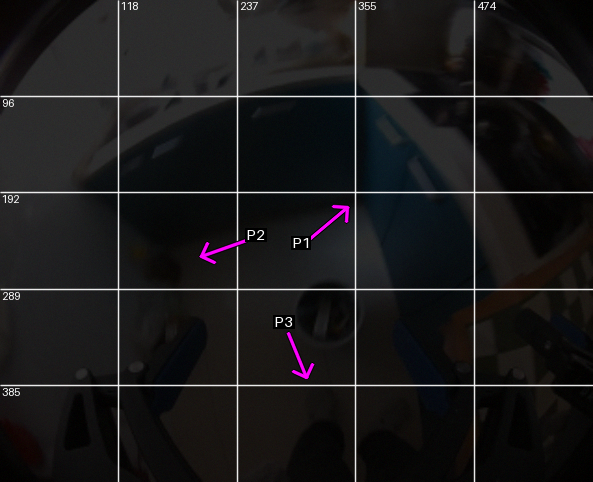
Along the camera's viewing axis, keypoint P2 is 48.2 inches out.
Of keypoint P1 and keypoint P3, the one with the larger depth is keypoint P1.
